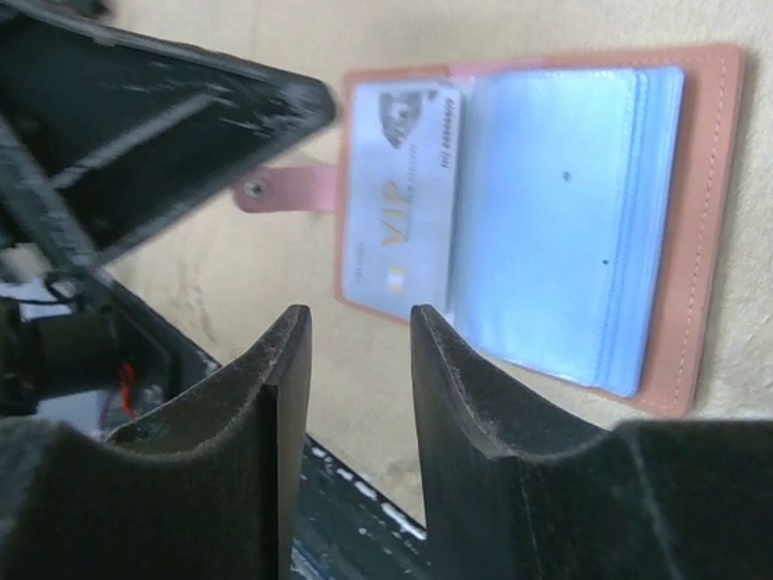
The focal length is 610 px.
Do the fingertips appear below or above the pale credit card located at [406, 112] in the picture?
Below
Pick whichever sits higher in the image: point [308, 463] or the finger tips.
The finger tips
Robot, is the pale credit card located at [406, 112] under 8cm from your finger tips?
No
